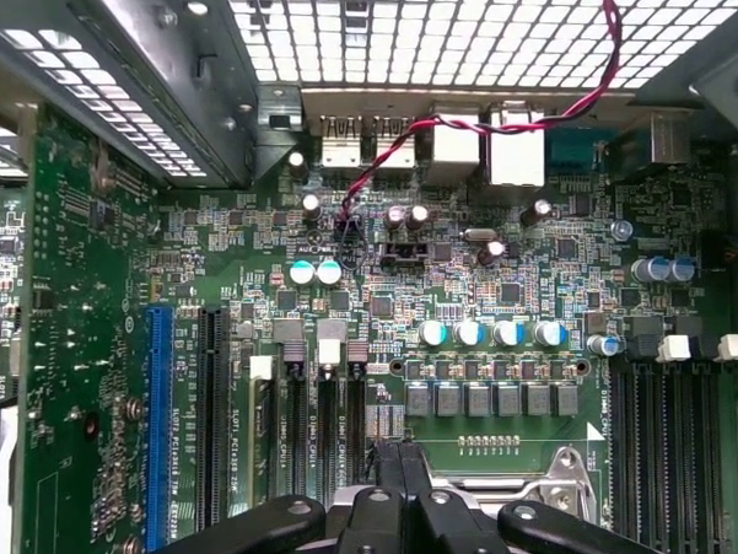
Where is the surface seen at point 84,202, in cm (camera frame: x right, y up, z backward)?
(-6.9, 1.8, -11.7)

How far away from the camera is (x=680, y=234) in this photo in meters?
0.180

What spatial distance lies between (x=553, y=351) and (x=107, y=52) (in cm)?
15.7

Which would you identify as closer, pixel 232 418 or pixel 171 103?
pixel 171 103

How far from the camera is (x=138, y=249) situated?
0.486 feet

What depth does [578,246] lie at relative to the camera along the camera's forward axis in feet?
0.582

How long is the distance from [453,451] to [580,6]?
0.444ft

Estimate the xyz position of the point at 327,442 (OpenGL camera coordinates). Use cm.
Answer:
(-1.4, -5.7, -16.4)

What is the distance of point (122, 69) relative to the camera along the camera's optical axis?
0.091m

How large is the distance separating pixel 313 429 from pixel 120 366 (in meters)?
0.066

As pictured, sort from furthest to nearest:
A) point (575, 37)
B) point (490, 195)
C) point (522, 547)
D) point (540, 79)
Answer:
point (490, 195) → point (540, 79) → point (575, 37) → point (522, 547)

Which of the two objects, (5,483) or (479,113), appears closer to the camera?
(5,483)

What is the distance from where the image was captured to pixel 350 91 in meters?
0.142

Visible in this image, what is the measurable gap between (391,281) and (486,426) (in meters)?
0.061

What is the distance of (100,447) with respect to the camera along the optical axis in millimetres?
123

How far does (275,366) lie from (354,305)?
3.4cm

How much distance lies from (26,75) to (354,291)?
0.359 ft

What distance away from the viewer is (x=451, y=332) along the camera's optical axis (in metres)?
0.172

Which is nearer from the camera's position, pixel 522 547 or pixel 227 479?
pixel 522 547

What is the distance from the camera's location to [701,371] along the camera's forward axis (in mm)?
163

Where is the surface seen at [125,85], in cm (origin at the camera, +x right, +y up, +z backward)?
(-4.9, 3.8, -9.7)

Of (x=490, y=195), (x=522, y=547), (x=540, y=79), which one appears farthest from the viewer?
(x=490, y=195)

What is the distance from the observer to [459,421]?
17.0 cm
